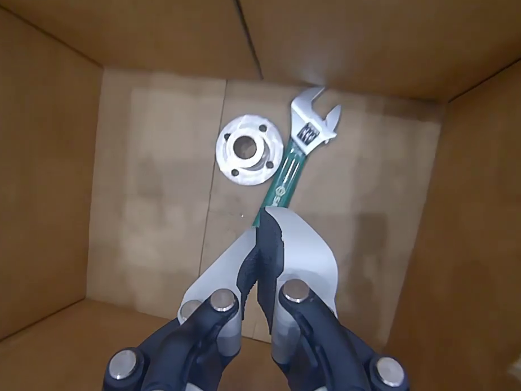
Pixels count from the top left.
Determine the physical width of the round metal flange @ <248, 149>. 2 inches.
